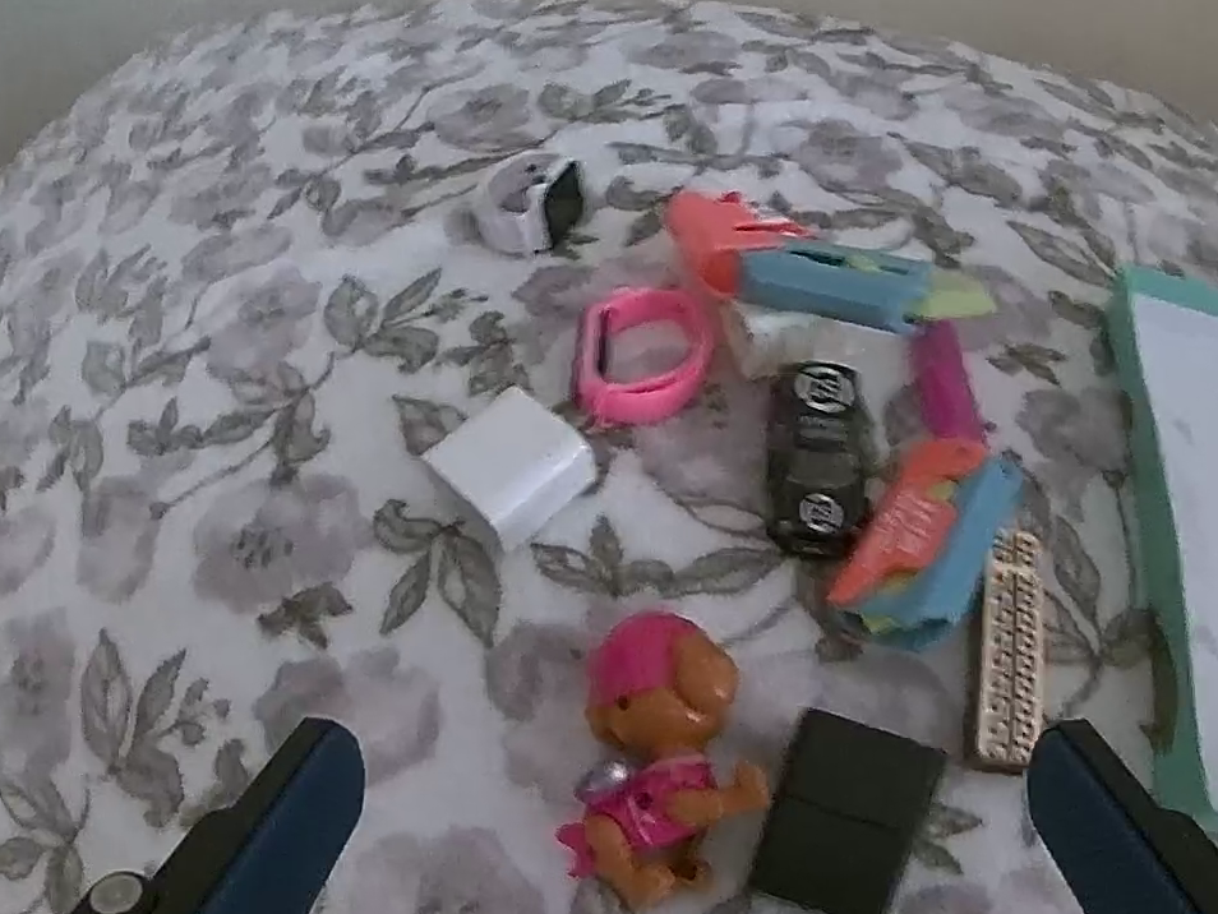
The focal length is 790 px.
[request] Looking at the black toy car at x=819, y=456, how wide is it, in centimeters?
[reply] 3.6 centimeters.
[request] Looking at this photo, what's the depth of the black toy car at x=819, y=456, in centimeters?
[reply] 25.0 centimeters.
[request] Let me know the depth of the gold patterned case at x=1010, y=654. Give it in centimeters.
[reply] 22.1 centimeters.
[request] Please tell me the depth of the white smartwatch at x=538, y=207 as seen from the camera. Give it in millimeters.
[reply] 319 millimeters.
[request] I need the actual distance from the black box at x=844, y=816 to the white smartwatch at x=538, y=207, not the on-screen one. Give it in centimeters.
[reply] 26.8 centimeters.
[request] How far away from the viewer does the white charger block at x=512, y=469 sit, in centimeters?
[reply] 24.4 centimeters.
